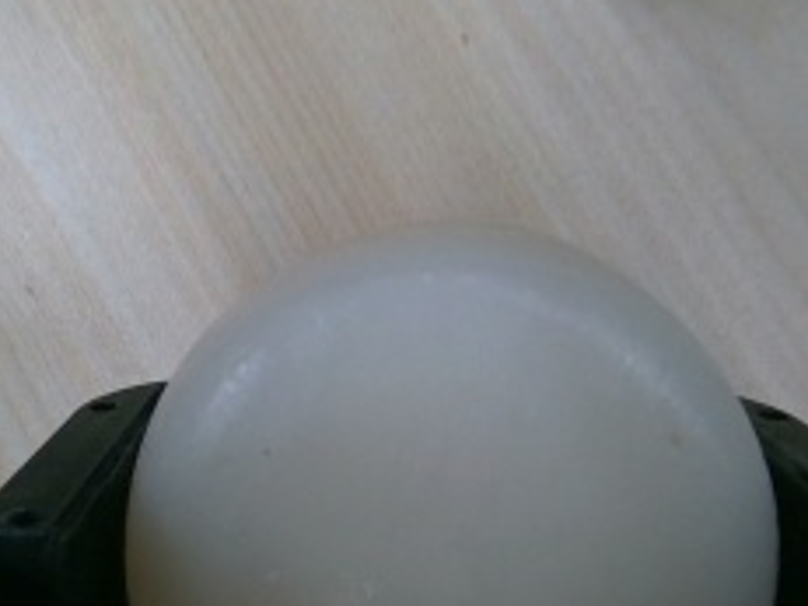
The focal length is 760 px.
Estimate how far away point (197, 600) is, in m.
0.073
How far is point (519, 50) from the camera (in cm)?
13.7
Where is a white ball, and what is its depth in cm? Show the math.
Position in the image: (456, 527)
Opposite edges: (131, 511), (771, 511)
Span in pixels = 771 − 131 = 640 px
True span ≈ 6.2 cm
Depth = focal length × true span ÷ span in pixels = 760 × 6.2 ÷ 640 = 7.4 cm
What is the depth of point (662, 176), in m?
0.139
